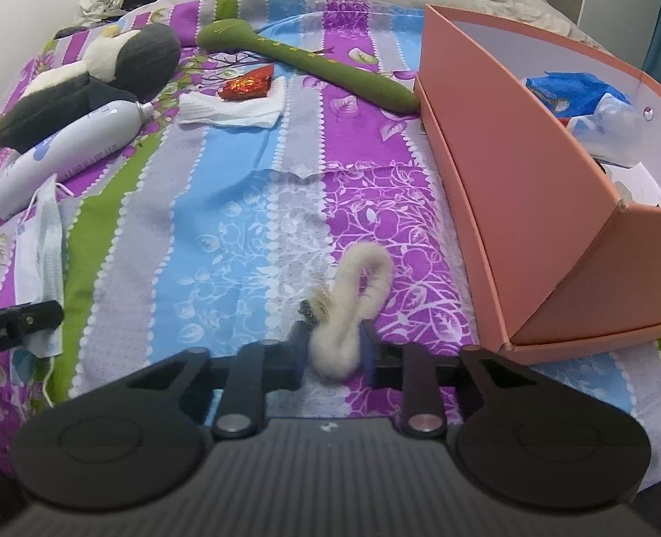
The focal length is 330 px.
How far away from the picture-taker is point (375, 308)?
0.154m

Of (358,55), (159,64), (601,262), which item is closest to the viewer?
(601,262)

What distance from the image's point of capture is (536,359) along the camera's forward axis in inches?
5.48

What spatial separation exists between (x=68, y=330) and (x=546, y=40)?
1.716 feet

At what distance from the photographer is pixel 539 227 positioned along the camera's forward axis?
0.356ft

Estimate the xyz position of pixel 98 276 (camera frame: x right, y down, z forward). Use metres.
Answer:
(-0.168, 0.008, 0.195)

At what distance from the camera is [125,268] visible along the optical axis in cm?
20.0

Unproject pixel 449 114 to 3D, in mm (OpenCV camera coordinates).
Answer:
(90, -115, 216)

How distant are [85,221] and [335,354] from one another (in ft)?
0.783

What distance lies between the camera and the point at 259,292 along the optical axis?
190 mm

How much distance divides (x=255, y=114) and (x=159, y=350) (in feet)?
0.796

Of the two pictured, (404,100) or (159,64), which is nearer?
(404,100)

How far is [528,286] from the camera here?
0.384ft

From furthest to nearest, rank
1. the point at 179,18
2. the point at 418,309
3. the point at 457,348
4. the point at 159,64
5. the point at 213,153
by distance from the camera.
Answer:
the point at 179,18
the point at 159,64
the point at 213,153
the point at 418,309
the point at 457,348

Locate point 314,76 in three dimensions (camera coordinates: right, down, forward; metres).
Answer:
(-0.020, -0.238, 0.357)

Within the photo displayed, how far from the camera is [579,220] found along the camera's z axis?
83mm

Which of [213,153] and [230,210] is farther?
[213,153]

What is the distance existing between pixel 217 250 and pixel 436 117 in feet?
0.683

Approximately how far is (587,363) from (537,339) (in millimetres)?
67

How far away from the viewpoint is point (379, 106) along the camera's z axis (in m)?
0.316

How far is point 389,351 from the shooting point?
0.103 meters

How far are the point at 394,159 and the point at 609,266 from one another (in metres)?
0.207

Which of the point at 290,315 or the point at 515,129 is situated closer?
the point at 515,129
